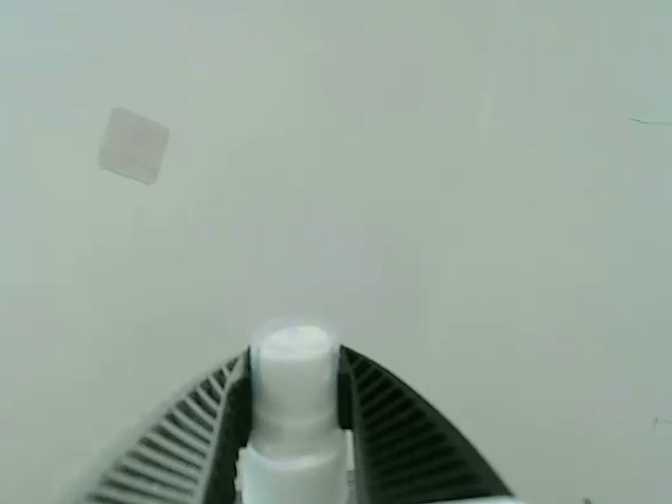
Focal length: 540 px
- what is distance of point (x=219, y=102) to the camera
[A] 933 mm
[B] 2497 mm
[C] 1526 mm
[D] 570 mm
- [D] 570 mm
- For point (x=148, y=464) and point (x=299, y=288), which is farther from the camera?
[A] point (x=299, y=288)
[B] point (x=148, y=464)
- [A] point (x=299, y=288)
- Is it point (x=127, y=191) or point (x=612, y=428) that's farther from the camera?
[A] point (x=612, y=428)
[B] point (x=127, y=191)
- [A] point (x=612, y=428)
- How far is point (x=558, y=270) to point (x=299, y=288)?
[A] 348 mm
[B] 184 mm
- [A] 348 mm
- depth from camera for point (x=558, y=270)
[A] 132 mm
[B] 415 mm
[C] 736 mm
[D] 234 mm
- [C] 736 mm
